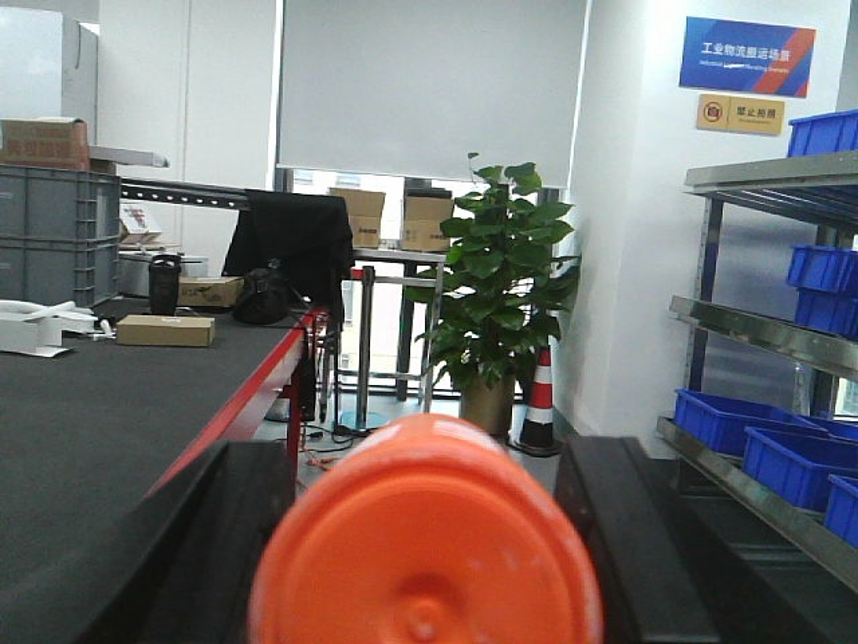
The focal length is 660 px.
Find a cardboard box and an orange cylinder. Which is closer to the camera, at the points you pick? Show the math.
Cardboard box: pixel (136, 329), depth: about 167.6 cm
Orange cylinder: pixel (426, 540), depth: about 8.5 cm
Depths: 8.5 < 167.6
Closer: orange cylinder
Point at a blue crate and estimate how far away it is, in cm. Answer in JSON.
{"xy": [791, 463], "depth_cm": 202.1}
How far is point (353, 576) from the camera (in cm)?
8.4
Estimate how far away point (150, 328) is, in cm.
168.0
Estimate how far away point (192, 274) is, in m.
2.46
